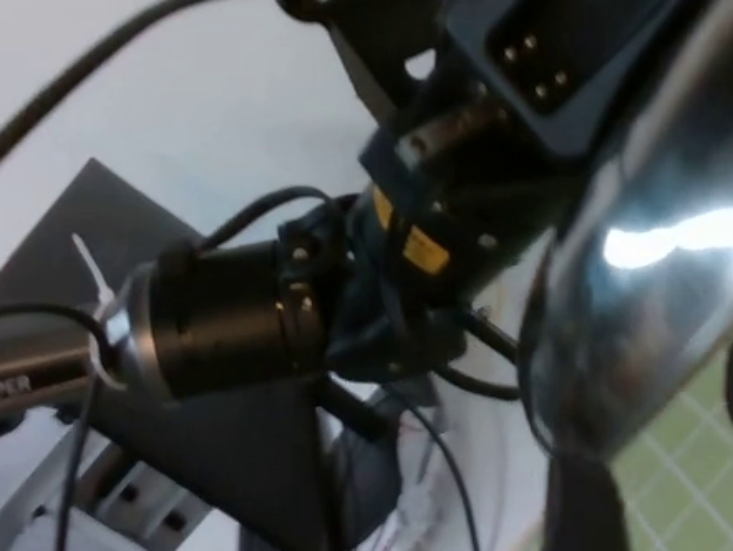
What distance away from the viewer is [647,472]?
68.7 cm

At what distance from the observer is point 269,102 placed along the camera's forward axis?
118.3 centimetres

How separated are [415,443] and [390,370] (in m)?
0.612

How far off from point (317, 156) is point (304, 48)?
0.447 ft

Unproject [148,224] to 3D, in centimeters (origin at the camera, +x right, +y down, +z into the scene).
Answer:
(-24.6, -5.8, 115.6)

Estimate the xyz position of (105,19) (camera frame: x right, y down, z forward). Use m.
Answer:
(-0.276, -0.272, 1.085)

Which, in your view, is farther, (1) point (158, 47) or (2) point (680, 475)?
(1) point (158, 47)

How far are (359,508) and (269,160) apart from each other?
1.513 ft

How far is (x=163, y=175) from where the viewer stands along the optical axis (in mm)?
1217

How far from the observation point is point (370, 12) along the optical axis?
0.311 metres

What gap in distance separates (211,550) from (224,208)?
0.428 metres

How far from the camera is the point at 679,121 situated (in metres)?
0.177

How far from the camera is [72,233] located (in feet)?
3.662

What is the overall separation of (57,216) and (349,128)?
1.136 ft

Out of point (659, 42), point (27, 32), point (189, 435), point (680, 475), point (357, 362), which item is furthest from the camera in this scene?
point (27, 32)

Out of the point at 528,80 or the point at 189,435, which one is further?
the point at 189,435

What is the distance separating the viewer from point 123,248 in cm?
111.9

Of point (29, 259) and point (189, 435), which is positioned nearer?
point (189, 435)

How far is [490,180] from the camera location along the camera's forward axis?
0.252m

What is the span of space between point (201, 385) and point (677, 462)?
1.302 ft

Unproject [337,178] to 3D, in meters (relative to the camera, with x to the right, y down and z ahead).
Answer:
(-0.036, -0.120, 1.243)

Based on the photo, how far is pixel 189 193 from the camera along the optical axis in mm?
1232

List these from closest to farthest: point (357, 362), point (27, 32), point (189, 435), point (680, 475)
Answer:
1. point (357, 362)
2. point (680, 475)
3. point (189, 435)
4. point (27, 32)
